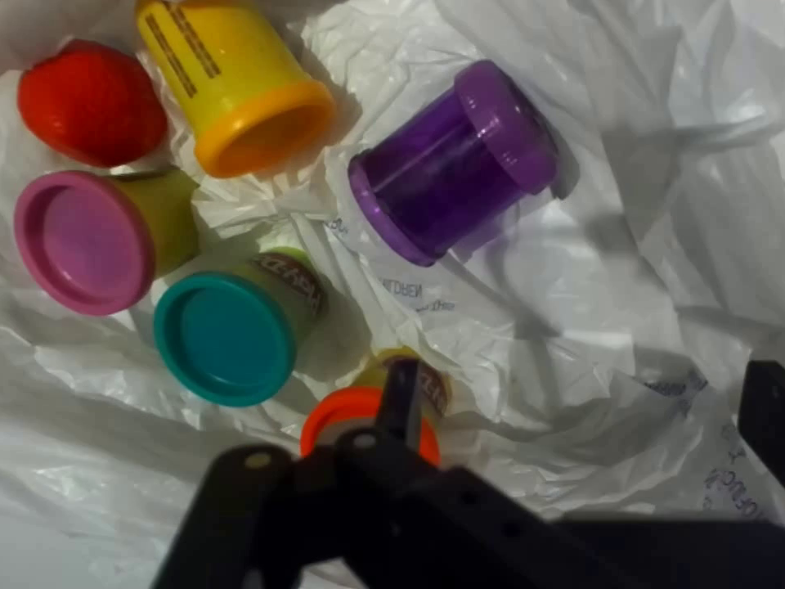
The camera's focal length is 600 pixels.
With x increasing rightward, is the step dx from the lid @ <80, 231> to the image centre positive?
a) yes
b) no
a
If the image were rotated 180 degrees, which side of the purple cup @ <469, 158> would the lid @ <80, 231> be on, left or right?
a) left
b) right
b
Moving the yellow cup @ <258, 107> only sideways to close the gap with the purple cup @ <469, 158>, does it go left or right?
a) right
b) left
a
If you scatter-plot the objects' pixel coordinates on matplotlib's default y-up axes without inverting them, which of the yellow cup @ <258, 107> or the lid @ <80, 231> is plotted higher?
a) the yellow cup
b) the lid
b
